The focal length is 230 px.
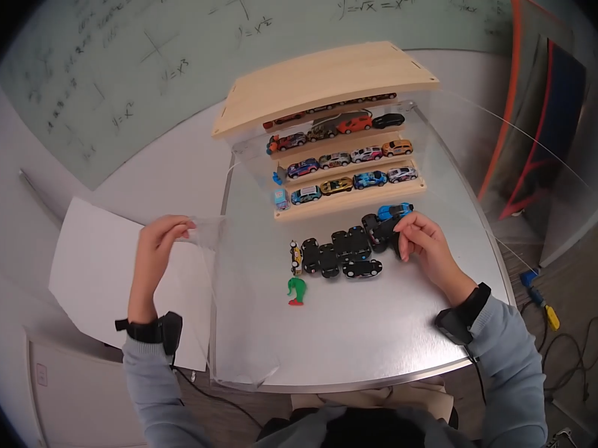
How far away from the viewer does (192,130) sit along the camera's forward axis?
67.1 centimetres

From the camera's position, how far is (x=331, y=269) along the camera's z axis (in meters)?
0.383

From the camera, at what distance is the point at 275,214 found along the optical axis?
1.618 ft

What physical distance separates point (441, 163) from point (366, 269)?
0.312 m

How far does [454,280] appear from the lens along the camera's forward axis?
0.269 m

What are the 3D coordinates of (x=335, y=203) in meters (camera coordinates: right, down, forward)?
(0.073, -0.042, 0.455)

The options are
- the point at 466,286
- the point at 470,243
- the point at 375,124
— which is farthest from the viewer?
the point at 375,124

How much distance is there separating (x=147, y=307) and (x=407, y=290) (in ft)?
1.338

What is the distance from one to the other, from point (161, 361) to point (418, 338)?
15.95 inches

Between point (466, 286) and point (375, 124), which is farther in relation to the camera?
point (375, 124)

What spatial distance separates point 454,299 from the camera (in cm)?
27.1

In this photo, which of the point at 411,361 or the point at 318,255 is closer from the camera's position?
the point at 411,361

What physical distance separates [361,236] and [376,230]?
0.036 meters

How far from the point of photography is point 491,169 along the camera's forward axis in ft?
2.475

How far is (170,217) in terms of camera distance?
292mm

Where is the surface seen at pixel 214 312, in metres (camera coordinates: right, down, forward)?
(-0.179, 0.184, 0.435)

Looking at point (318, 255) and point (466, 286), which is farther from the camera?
point (318, 255)

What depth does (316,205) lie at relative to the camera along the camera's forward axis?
1.534 ft

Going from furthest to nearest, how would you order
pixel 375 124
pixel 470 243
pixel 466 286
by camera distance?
pixel 375 124
pixel 470 243
pixel 466 286

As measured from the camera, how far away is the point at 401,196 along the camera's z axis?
1.394 ft

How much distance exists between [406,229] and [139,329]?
16.54 inches

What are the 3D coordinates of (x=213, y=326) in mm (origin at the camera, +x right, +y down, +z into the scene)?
(-181, 211, 423)

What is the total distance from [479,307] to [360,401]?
30.7 cm
